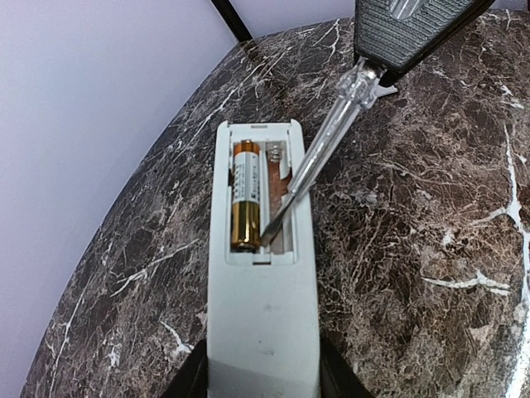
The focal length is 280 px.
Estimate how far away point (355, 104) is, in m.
0.078
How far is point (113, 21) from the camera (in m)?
0.464
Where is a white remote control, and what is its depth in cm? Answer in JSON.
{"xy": [263, 323], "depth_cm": 8.2}
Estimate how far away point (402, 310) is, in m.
0.181
